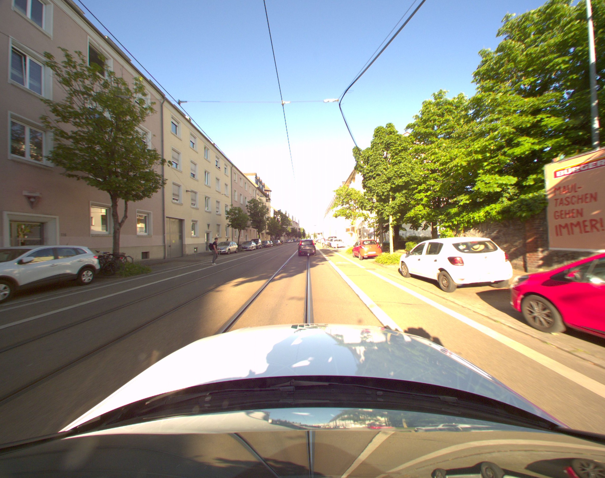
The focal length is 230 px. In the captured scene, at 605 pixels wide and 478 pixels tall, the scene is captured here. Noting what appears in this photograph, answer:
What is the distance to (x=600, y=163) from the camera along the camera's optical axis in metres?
5.85

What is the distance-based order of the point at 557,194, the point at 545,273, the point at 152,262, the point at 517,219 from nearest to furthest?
the point at 545,273, the point at 557,194, the point at 517,219, the point at 152,262

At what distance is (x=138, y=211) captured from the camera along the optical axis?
16771 mm

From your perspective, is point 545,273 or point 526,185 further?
point 526,185

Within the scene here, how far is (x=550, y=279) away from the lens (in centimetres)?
362

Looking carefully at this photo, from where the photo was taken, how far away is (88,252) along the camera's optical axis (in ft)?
30.2

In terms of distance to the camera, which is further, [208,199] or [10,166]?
[208,199]

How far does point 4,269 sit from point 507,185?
54.0ft

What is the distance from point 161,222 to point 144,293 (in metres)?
14.9

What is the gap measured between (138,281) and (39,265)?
2686 millimetres

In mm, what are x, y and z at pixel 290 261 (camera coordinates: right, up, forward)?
(-1129, -1563, 15296)

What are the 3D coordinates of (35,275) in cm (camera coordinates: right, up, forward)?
(-861, -118, 718)

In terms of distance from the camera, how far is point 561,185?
6.77m

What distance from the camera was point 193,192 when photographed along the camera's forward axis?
24.9 meters

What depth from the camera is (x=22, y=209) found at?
986 cm

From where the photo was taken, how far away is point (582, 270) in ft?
10.5

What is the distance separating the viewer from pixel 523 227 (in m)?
7.99

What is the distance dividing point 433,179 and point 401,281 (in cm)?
1002

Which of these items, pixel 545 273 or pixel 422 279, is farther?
pixel 422 279

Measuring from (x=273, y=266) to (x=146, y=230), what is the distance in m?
12.0

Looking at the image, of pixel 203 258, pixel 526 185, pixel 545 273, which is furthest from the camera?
pixel 203 258

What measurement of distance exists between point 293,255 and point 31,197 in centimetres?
1563

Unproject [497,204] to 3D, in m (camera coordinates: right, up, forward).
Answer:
(7.42, 1.27, 8.81)
